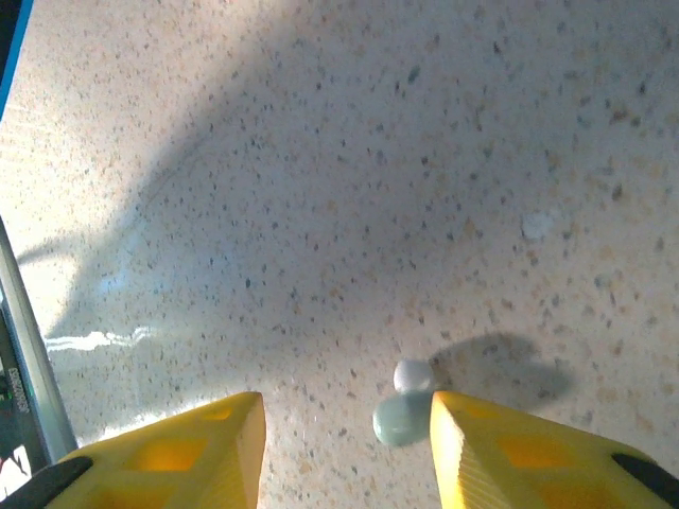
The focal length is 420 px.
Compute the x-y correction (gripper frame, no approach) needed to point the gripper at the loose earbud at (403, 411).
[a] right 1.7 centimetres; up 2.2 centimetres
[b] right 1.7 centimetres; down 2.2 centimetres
b
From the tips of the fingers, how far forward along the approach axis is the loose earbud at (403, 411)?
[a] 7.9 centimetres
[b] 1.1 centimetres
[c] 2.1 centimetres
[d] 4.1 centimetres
c
